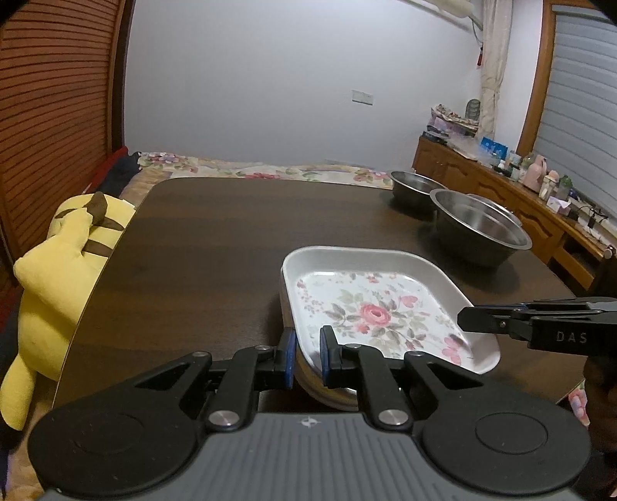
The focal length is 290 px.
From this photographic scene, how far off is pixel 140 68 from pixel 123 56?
39.27 inches

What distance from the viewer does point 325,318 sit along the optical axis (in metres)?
0.193

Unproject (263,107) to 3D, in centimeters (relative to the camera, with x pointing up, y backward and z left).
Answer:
(116.5, -183.2, 35.0)

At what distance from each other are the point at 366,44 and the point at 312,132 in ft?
2.808

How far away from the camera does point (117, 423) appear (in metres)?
0.048

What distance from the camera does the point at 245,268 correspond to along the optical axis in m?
0.267

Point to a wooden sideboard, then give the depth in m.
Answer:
(501,184), 1.373 m

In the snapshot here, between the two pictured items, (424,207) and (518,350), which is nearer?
(518,350)

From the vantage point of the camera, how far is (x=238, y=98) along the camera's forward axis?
1.746 m

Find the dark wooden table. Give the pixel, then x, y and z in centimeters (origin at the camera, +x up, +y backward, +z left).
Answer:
(212, 250), at (1.8, -28.1, 10.2)

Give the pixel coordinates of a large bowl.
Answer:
[478, 231]

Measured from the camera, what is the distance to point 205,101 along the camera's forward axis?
1701 mm

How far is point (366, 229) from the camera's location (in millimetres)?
382

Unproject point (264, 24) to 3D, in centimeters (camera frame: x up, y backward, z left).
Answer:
(168.9, -143.3, 32.9)

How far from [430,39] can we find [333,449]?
2655mm

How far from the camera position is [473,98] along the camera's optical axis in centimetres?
195.1

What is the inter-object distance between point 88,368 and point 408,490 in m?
0.203

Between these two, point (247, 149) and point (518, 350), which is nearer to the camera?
point (518, 350)

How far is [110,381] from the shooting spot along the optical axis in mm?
142

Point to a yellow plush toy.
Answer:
(58, 269)
